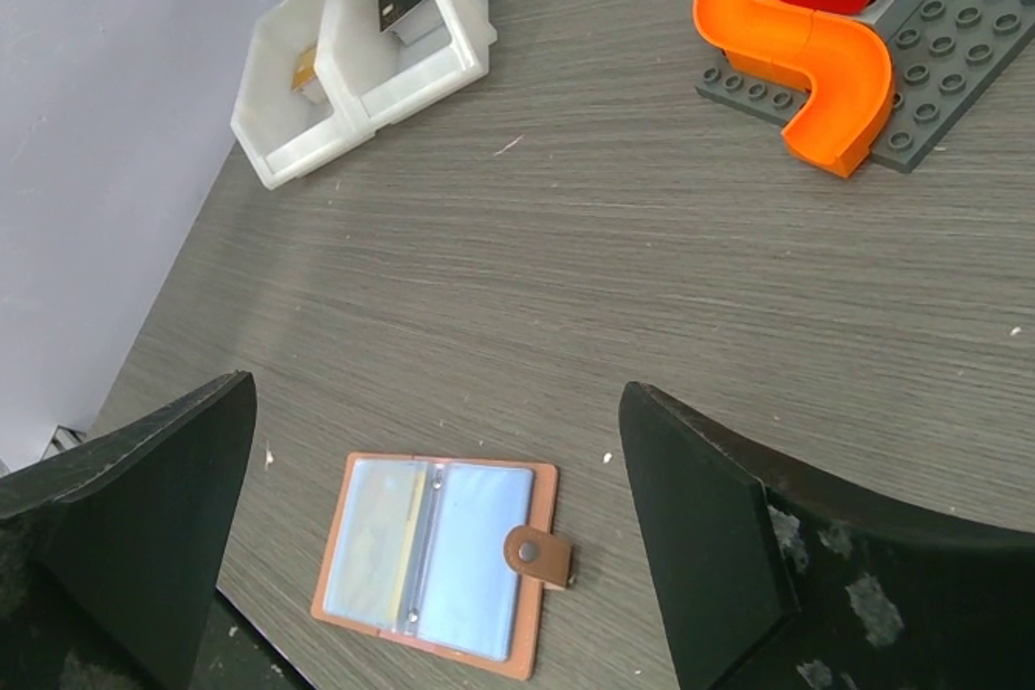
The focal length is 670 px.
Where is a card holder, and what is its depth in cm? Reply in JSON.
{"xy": [423, 585], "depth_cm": 36.9}
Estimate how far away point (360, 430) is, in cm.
46.0
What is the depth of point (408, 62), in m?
0.592
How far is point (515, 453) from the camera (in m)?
0.375
